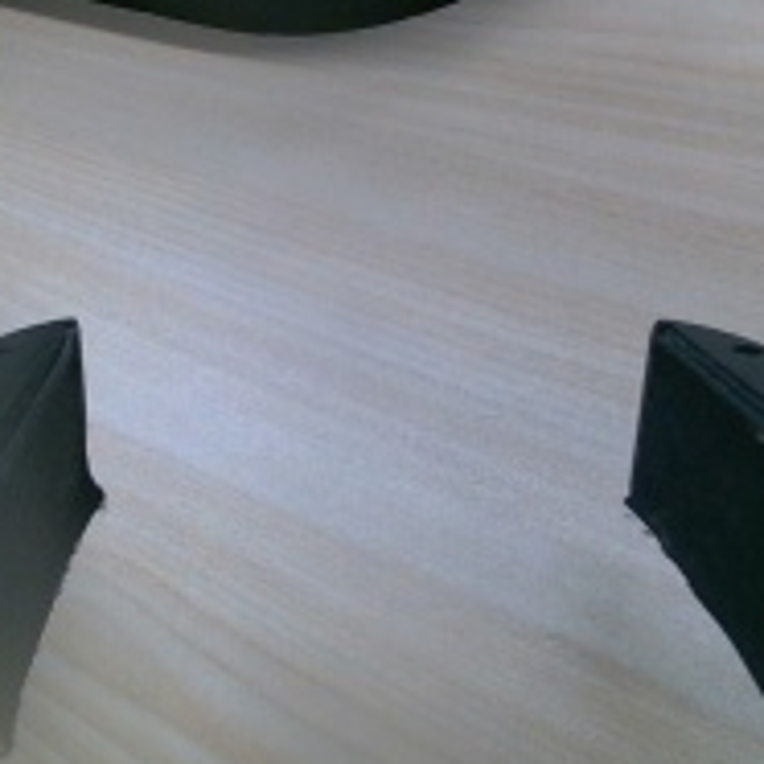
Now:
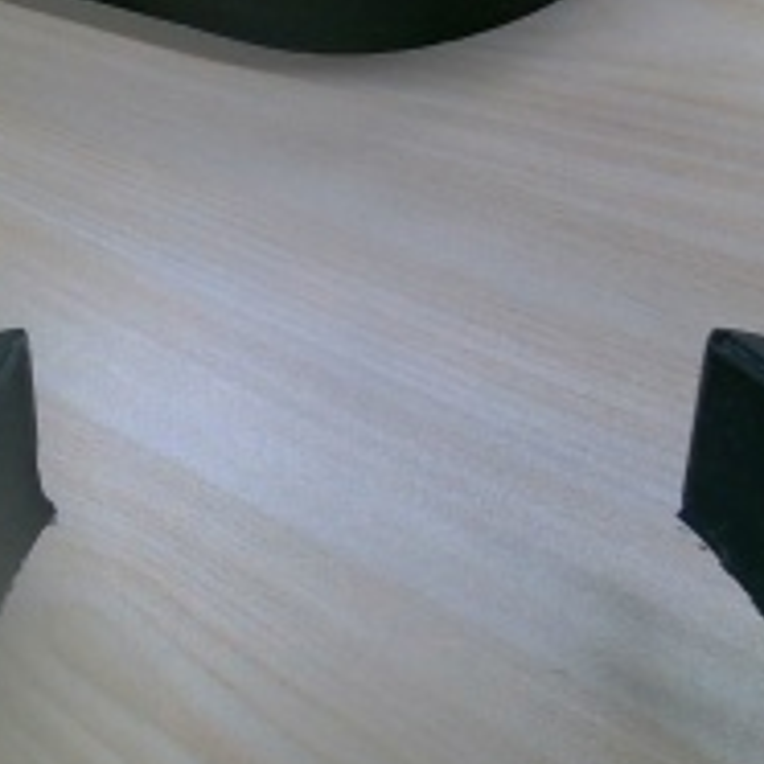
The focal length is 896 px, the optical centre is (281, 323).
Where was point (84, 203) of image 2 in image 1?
[57, 197]
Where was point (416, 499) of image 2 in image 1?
[406, 473]
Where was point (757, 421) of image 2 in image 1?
on the gripper
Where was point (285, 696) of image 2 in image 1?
[285, 677]
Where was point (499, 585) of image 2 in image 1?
[492, 554]
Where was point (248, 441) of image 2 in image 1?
[235, 426]
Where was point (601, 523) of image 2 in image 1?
[590, 487]
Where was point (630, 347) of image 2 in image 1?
[610, 310]
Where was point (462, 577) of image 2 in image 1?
[455, 548]
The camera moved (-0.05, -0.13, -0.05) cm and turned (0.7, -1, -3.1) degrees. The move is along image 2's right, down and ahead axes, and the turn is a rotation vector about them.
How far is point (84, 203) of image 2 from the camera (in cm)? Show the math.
Same point in image 1: (57, 197)
Lens distortion: small
Without the rotation = (57, 197) rotated by (-0.7, 1, 3.1) degrees = (81, 197)
Disparity in y = 197 - 203 = -6 px, too small to triangulate
Depth ~ 20.3 cm
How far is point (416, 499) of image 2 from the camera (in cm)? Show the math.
Same point in image 1: (406, 473)
Lens distortion: small
Without the rotation = (406, 473) rotated by (-0.7, 1, 3.1) degrees = (414, 492)
Disparity in y = 492 - 499 = -7 px, too small to triangulate
Depth ~ 15.4 cm
